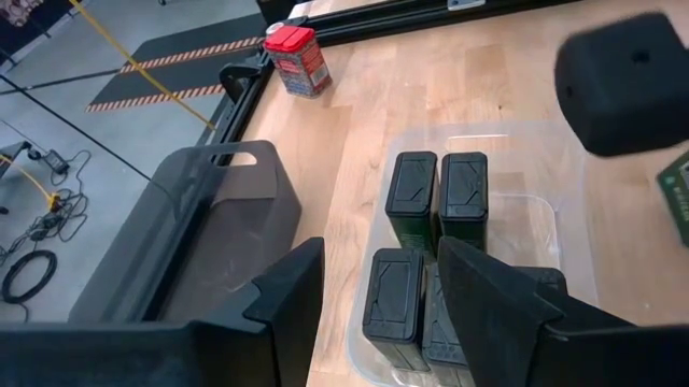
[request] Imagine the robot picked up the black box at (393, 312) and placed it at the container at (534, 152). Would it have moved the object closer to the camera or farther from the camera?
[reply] farther
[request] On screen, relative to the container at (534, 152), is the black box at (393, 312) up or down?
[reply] down
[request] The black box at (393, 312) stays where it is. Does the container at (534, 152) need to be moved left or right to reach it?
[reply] left
